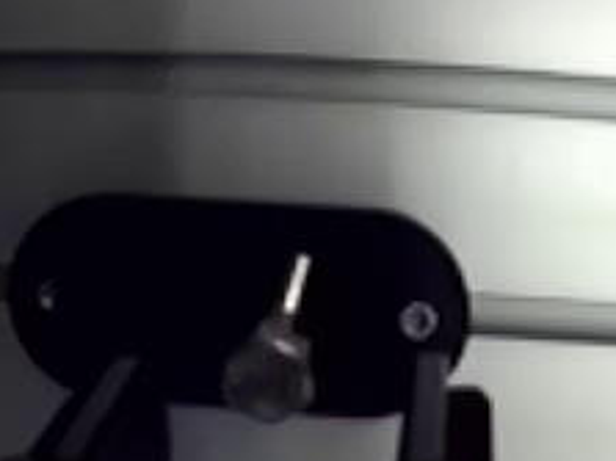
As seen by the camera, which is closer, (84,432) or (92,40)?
(84,432)

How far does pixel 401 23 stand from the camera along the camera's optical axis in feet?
0.743

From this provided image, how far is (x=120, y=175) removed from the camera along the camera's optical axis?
0.239 metres

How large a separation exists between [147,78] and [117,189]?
2.6cm

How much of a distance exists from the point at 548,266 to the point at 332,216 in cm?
4.8

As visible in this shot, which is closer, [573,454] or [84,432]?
[84,432]

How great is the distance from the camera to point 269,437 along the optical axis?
0.791 feet

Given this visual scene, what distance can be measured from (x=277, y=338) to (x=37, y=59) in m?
0.100

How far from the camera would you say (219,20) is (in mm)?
232

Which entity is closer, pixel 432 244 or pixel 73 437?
pixel 73 437

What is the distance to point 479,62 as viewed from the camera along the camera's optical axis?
22.5 centimetres

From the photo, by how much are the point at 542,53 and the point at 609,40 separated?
0.049ft

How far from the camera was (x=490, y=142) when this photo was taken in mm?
227

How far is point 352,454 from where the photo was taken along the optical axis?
23.9cm

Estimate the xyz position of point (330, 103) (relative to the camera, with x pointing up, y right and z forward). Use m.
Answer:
(0.028, 0.005, 0.231)

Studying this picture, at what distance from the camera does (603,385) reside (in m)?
0.230

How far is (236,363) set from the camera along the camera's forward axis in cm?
18.7

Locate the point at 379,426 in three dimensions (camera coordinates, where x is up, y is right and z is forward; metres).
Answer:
(-0.044, 0.016, 0.238)

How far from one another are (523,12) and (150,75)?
0.279 ft

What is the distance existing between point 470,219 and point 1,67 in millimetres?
117

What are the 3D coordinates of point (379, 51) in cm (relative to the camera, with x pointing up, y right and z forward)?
(3.9, 1.5, 22.8)
